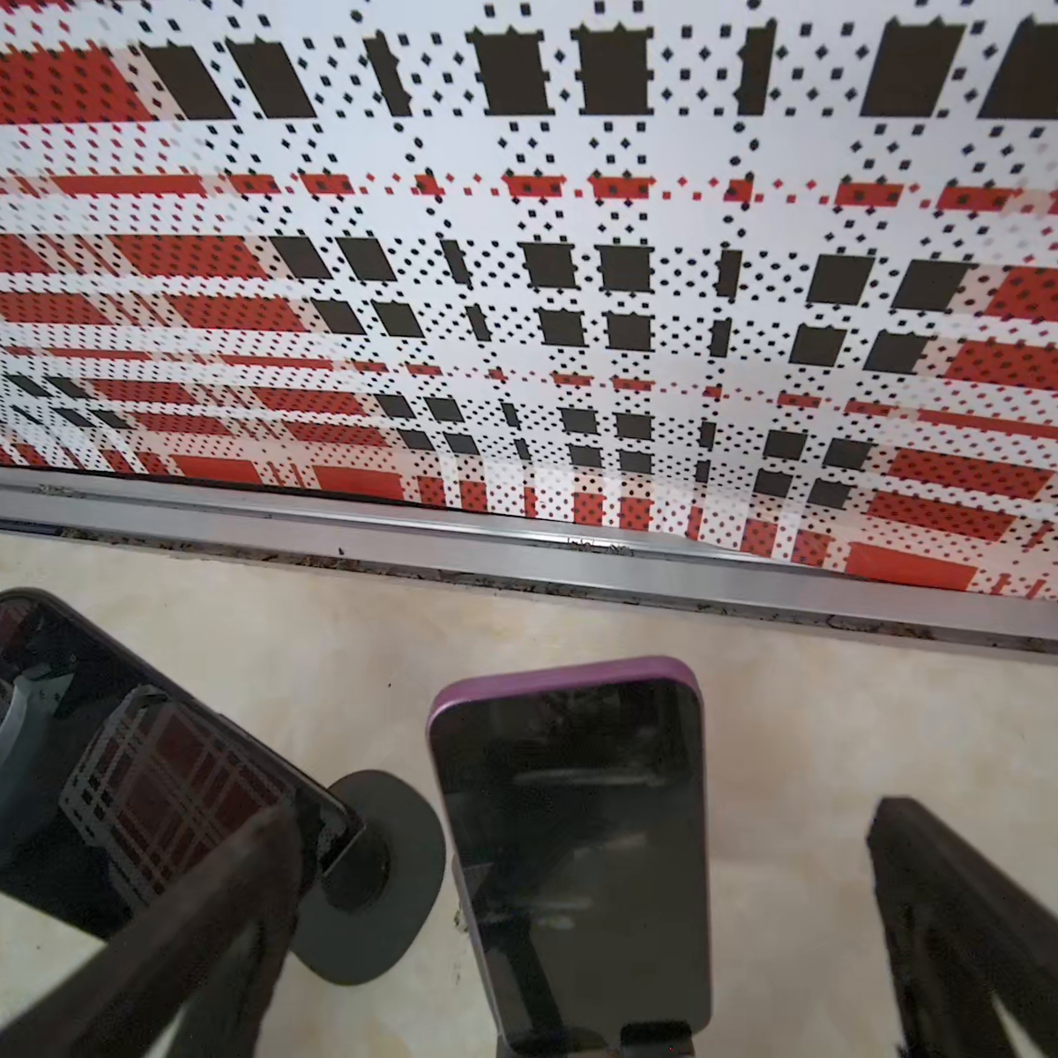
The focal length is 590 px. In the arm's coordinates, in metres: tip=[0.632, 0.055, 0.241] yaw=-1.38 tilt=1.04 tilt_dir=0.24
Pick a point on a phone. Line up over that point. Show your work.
Phone: at (565, 751)
Where the gripper would land: (609, 884)
Error right in the image ~ -0.008 m
Error up in the image ~ 0.026 m
Image right, in the arm's axes = (cos(yaw), sin(yaw)) = (cos(-1.38), sin(-1.38)) = (0.190, -0.982)
Image up, in the arm's axes = (-sin(yaw), cos(yaw)) = (0.982, 0.190)
Move = error right * image right + error up * image up = -0.008 * (0.190, -0.982) + 0.026 * (0.982, 0.190) = (0.024, 0.013) m
New position = tip + move = (0.632, 0.055) + (0.024, 0.013) = (0.656, 0.068) m
Distance to move = sqrt(0.024**2 + 0.013**2) = 0.027 m
Lined up to begin with (within 0.02 m)? 0.027 >= 0.02, so no
